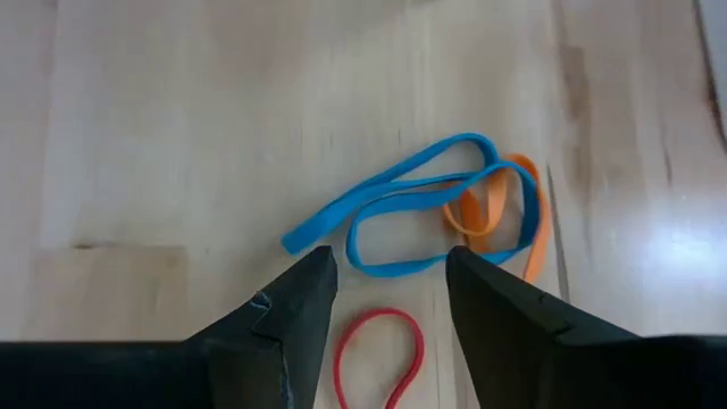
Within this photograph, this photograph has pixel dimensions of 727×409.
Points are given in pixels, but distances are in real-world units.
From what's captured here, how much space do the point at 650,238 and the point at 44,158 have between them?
220 millimetres

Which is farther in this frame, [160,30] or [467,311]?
[160,30]

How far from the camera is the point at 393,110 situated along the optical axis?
13.8 centimetres

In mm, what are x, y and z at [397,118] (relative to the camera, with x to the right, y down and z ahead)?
(12, -31, 138)

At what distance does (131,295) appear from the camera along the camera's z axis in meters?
0.115

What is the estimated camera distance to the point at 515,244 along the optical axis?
134 millimetres

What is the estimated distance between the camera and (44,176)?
0.381ft

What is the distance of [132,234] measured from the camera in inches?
4.63

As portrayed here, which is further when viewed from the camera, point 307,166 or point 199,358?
point 307,166

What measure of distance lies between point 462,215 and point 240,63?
95 millimetres

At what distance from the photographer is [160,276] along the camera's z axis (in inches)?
4.61

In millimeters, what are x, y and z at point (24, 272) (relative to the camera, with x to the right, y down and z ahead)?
(-103, 21, 111)

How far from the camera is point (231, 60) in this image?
0.430 feet

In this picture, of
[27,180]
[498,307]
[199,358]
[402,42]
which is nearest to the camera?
[199,358]

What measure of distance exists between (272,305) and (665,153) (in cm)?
17.2

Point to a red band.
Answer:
(381, 352)

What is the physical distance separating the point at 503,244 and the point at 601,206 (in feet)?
0.157

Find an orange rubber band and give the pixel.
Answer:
(506, 210)

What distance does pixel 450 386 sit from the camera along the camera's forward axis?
0.126 metres

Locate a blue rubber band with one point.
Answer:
(398, 205)
